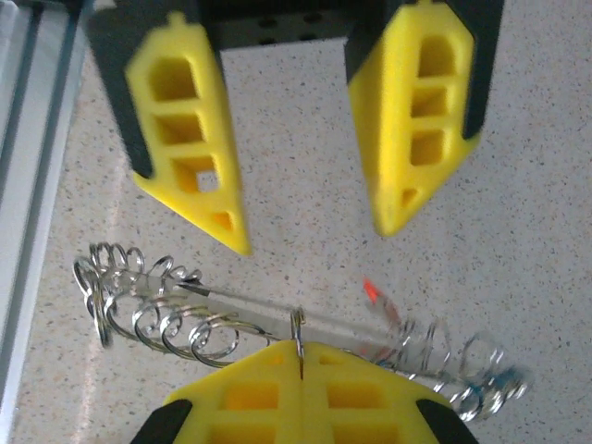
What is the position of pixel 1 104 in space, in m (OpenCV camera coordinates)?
(-0.243, -0.100, 0.294)

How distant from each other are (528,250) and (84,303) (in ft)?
1.264

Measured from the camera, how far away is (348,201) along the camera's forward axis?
0.319 m

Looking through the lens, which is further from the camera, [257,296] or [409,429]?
[257,296]

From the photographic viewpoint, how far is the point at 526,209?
0.342 meters

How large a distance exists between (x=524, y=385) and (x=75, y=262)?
1.264 feet

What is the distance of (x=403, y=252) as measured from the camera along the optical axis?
0.318 metres

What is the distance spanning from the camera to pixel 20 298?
27.0cm

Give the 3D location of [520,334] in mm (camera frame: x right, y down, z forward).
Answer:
(198, 97, 319)

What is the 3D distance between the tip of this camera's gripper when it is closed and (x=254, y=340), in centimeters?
20.9

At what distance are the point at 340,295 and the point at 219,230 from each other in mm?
217

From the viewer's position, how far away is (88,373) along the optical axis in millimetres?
268

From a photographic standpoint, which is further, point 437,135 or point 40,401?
point 40,401

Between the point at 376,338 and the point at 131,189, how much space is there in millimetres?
238

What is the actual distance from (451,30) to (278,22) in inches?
2.24

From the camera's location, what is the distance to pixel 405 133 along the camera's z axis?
98 millimetres

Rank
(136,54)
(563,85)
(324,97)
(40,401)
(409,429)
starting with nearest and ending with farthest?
(409,429), (136,54), (40,401), (324,97), (563,85)

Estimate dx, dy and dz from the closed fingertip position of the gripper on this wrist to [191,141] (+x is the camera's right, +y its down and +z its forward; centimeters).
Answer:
(-3.1, -5.8, 0.9)

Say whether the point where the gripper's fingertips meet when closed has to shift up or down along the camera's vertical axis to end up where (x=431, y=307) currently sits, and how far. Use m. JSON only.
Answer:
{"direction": "down", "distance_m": 0.036}

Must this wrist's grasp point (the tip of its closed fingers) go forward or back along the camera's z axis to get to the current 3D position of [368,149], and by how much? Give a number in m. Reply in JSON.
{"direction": "forward", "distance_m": 0.028}

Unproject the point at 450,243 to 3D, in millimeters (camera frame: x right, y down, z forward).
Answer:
(137, 16, 325)

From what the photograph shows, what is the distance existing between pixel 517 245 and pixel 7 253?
0.431 meters

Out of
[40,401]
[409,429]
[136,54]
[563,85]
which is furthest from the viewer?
[563,85]

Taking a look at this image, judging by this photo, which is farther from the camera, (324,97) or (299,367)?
(324,97)

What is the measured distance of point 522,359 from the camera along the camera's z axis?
0.315 m

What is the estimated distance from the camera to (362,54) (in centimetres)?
11.9

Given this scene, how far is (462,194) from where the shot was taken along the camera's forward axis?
336 millimetres
